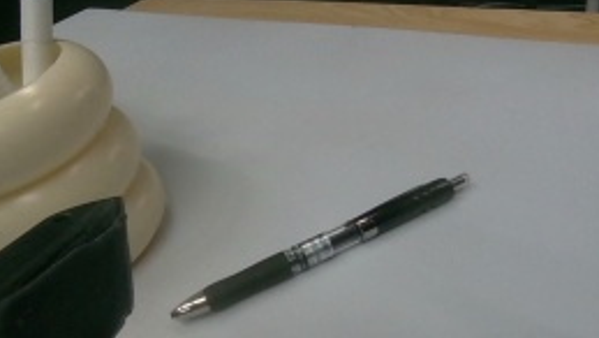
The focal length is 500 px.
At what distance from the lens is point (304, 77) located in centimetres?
37.7

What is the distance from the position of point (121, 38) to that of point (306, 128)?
31.1 cm

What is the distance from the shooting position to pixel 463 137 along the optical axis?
10.91 inches

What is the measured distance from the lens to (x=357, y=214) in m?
0.25

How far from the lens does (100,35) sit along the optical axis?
560 millimetres

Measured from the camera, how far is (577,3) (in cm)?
165.2

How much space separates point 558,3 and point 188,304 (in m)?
1.84

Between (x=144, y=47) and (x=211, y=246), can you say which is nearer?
(x=211, y=246)

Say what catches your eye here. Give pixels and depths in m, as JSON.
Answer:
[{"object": "black pen", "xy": [327, 244], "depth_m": 0.224}, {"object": "holder", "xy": [8, 144], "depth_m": 0.192}]

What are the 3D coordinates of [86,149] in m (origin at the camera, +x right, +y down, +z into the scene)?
(-0.090, -0.008, 0.218)

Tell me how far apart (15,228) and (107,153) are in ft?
0.15

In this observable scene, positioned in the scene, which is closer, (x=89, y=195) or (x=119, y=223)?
(x=119, y=223)

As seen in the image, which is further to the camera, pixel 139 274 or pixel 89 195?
pixel 139 274

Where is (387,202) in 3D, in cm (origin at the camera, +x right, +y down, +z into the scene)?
(4.2, 1.6, 23.7)

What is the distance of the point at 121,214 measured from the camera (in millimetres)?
77

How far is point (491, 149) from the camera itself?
263 mm

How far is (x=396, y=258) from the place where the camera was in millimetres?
220

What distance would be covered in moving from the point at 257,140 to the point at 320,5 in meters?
0.28
